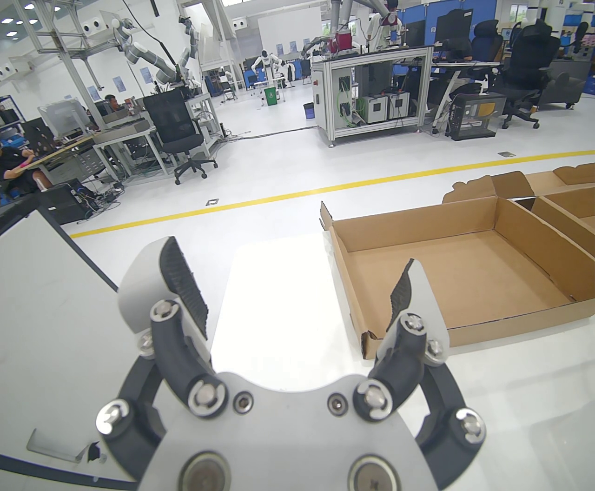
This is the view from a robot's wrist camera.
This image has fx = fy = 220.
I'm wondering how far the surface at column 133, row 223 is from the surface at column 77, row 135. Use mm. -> around 2157 mm
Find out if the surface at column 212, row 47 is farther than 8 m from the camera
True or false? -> false
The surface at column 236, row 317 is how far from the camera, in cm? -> around 36.4 cm
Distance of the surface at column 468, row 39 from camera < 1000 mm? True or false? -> false
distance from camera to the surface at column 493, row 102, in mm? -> around 2356 mm
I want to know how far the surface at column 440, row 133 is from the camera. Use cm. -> around 273.0 cm
